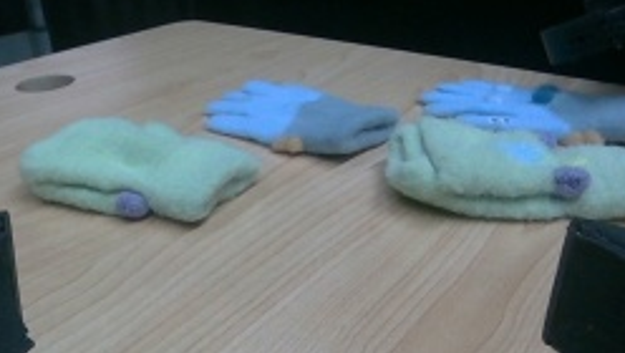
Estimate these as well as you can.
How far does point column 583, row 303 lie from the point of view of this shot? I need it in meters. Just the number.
0.090
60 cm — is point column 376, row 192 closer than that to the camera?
Yep
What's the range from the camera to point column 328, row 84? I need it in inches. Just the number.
17.4
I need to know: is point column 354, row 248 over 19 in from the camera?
Nope
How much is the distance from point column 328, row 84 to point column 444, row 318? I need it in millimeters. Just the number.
274
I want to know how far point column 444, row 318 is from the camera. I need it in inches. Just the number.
7.8
